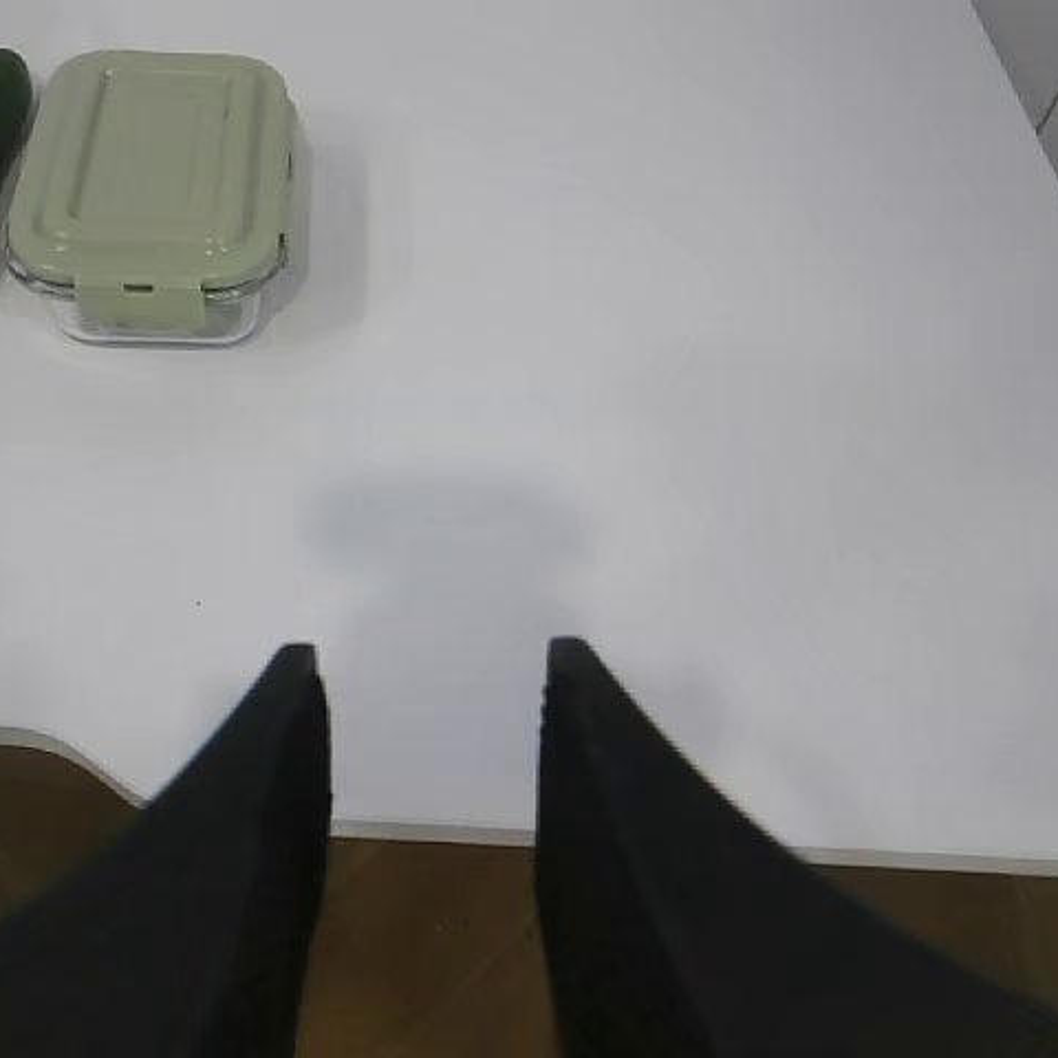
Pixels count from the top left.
Side to side, the width of the lunch box is about 10.7 cm.
